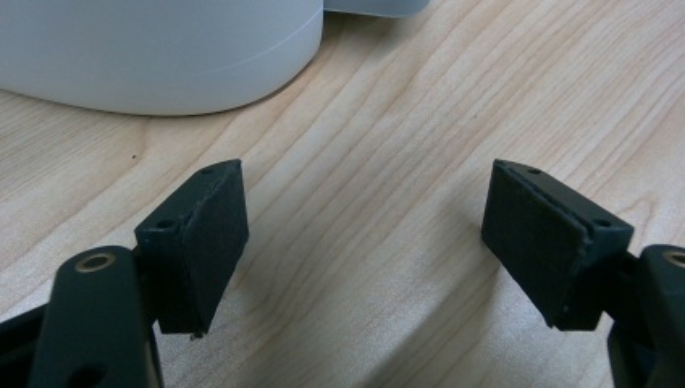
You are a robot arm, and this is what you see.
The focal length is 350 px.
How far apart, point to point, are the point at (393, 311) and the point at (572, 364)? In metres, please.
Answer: 0.048 m
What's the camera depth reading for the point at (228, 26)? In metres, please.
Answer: 0.092 m
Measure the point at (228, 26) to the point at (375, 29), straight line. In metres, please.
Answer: 0.068 m
